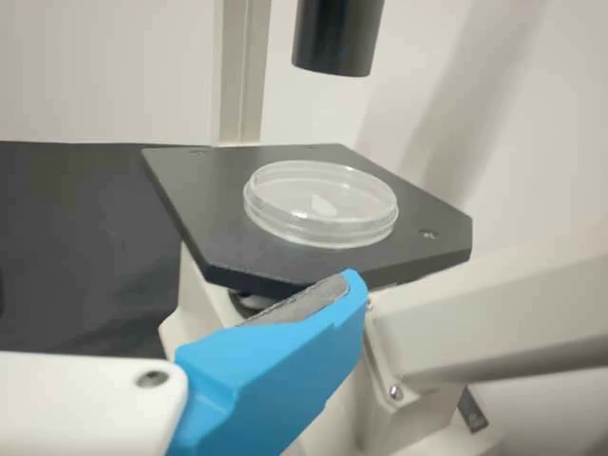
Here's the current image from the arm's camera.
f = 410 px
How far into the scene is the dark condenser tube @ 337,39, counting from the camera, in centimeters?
Approximately 21.3 cm

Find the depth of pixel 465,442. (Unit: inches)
Approximately 8.6 in

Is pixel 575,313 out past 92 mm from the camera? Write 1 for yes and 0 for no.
1

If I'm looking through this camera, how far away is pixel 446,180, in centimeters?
Approximately 42.8 cm

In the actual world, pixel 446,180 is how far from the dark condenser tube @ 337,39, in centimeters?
Approximately 25.6 cm

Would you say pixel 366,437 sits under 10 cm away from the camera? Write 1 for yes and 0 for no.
0

